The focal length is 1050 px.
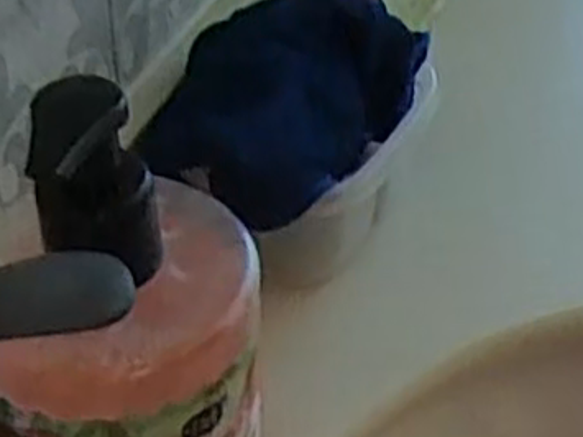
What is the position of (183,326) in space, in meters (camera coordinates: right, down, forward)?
(-0.028, 0.028, 0.273)

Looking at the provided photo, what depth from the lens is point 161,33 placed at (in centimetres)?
45.1

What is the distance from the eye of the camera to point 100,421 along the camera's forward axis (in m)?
0.267

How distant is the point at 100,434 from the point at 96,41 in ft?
0.594

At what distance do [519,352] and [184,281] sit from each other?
18.7 centimetres

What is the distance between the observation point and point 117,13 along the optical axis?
1.359 feet

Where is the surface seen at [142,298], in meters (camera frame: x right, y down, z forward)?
(-0.039, 0.021, 0.274)

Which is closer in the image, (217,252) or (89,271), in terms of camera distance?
(89,271)

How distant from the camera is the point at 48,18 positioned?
0.369 m

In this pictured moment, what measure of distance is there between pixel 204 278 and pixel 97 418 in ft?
0.151

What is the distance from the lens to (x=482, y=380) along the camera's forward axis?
41.9cm

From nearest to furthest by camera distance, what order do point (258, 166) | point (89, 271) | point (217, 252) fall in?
point (89, 271), point (217, 252), point (258, 166)

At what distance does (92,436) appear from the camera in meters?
0.271

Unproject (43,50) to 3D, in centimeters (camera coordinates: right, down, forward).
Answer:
(-8.5, -5.8, 36.9)

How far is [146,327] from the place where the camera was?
0.268 m

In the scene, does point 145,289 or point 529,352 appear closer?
point 145,289

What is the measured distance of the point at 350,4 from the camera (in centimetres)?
46.3

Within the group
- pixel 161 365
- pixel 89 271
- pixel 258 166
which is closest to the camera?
pixel 89 271

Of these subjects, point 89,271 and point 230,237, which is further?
point 230,237

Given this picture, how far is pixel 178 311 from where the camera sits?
276 millimetres

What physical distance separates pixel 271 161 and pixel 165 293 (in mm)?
119

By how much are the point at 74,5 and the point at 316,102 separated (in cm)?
9.7
